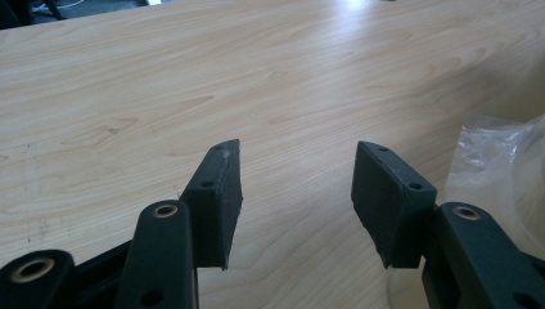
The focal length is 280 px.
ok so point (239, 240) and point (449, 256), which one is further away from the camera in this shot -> Point (239, 240)
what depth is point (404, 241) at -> Approximately 7.8 cm
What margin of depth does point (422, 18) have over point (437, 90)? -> Approximately 8.8 cm
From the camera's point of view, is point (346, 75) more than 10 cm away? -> Yep
